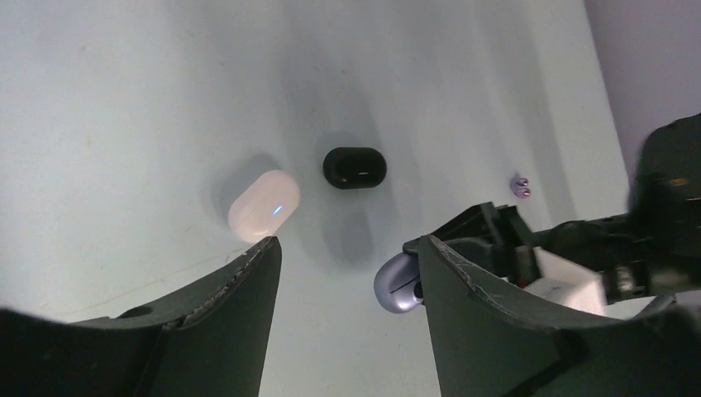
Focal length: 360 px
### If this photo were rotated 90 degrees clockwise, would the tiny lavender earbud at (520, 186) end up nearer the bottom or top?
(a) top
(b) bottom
(b) bottom

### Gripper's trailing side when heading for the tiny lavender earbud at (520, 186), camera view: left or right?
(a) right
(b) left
(b) left

